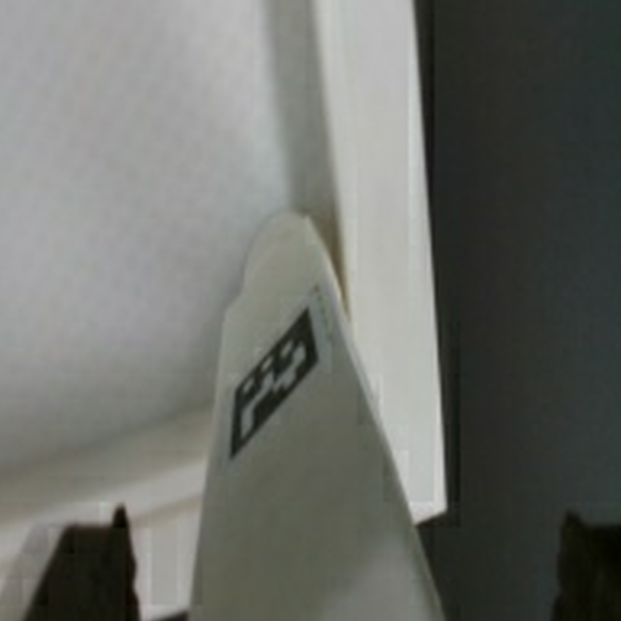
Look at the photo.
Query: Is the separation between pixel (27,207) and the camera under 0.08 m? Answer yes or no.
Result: no
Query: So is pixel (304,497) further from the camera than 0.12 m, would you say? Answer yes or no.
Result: no
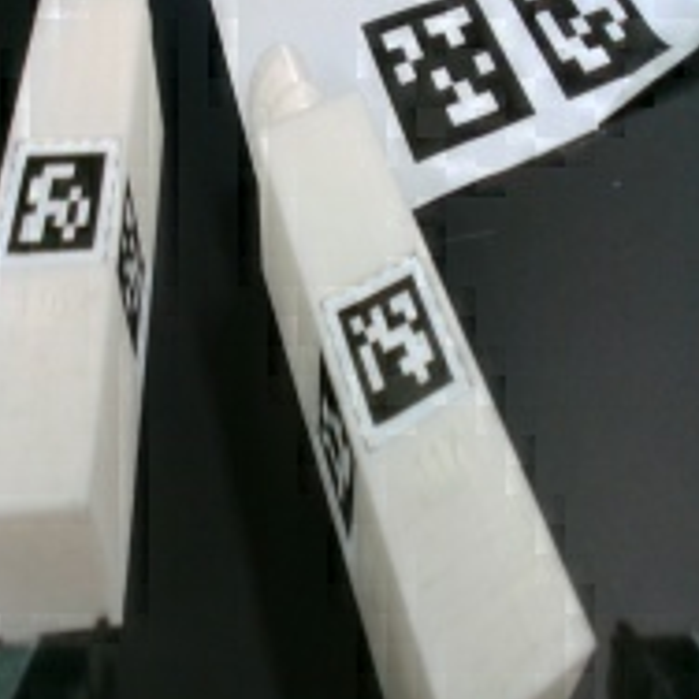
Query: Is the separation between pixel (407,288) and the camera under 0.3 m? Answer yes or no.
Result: yes
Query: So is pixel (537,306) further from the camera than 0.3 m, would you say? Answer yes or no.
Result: no
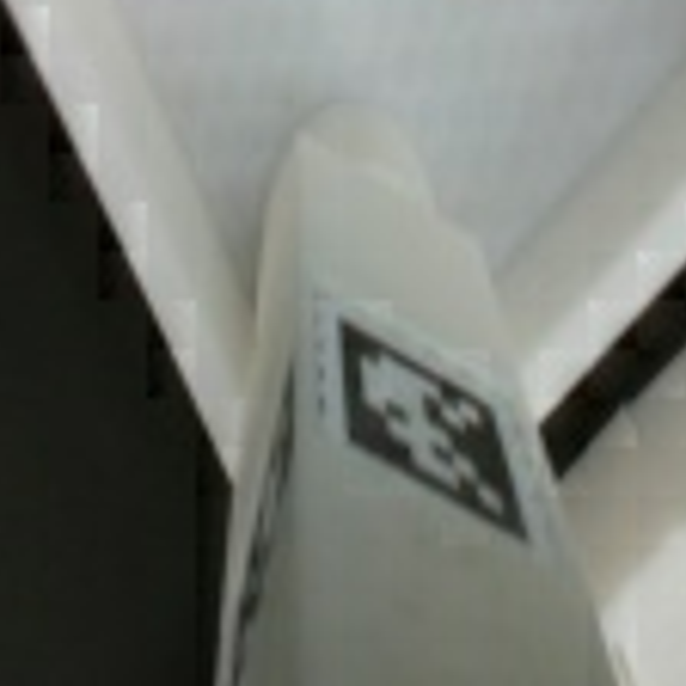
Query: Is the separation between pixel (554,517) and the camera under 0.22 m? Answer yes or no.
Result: yes
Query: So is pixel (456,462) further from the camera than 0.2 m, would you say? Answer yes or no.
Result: no
